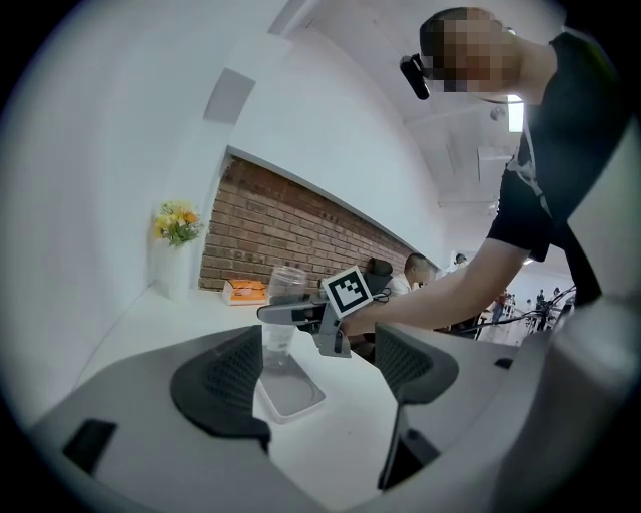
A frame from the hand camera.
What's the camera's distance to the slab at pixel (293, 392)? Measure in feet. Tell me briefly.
Approximately 0.6 feet.
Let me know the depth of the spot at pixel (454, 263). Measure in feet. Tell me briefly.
Somewhere near 11.8 feet.
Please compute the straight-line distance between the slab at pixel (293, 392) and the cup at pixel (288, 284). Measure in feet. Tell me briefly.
Best guess: 0.6 feet.
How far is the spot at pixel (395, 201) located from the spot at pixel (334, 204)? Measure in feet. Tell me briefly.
Best guess: 2.7 feet.
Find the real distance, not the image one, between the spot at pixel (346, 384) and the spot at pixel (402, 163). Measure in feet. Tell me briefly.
Around 7.0 feet.
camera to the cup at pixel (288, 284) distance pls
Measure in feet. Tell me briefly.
Close to 0.8 feet.
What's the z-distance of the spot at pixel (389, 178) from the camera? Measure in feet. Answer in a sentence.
The camera is 4.6 feet from the spot at pixel (389, 178).
